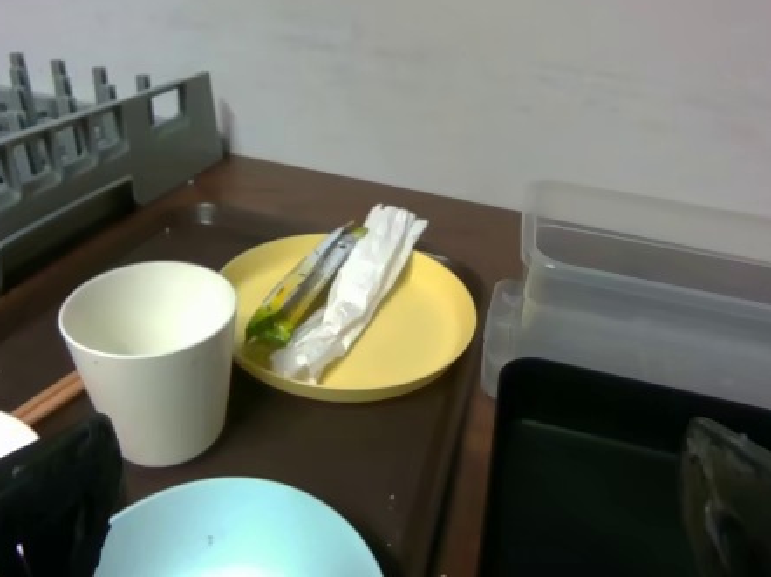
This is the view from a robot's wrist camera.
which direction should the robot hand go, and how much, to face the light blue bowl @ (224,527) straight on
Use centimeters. Needs 7.0 centimeters left and 12.7 centimeters down to point at the light blue bowl @ (224,527).
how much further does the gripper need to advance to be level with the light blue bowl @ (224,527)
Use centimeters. Around 9.4 centimeters to go.
